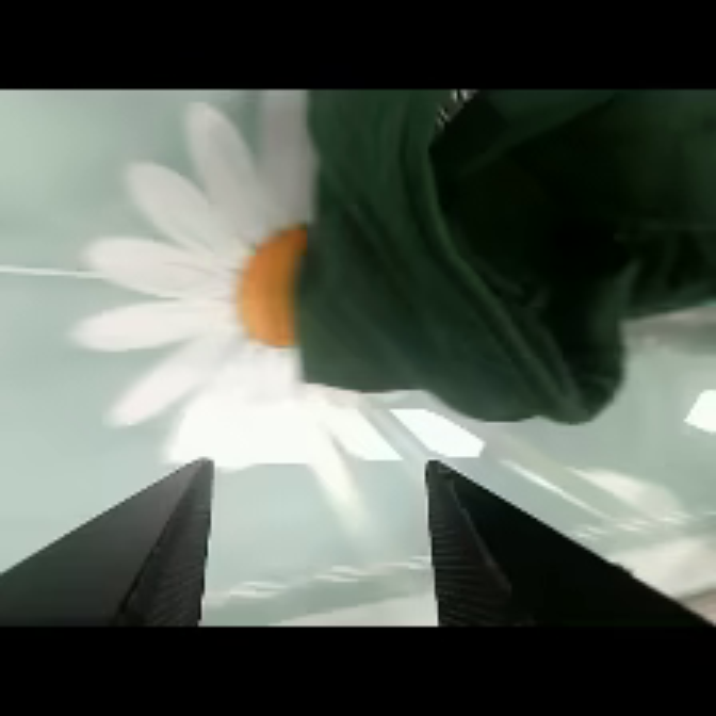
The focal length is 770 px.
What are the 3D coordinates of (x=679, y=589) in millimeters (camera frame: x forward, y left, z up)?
(447, -201, -128)

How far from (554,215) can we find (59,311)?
0.527 ft

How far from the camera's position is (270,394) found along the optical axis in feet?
0.770

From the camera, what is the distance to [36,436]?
0.673 ft

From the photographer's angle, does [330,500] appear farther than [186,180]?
Yes

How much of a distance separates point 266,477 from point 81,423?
0.215 ft

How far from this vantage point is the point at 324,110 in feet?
0.664

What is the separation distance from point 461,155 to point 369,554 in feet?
0.498

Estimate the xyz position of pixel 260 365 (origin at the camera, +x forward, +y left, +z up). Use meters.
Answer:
(0.229, 0.022, 0.001)

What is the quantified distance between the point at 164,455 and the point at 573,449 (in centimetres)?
18.0

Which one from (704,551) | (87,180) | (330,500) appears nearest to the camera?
(87,180)

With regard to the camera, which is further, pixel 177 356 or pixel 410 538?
pixel 410 538

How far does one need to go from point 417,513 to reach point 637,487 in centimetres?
13.2

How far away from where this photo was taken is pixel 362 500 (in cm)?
27.7

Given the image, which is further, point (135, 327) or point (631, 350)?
point (631, 350)

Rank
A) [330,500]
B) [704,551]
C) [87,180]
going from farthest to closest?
[704,551] → [330,500] → [87,180]

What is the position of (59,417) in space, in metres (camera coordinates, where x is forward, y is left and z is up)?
(0.206, 0.073, -0.012)

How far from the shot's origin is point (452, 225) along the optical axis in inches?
9.38

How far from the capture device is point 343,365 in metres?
0.241

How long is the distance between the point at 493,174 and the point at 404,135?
0.043m

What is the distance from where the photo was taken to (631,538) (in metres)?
0.387

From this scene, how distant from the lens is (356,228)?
8.61 inches

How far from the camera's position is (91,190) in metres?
0.187
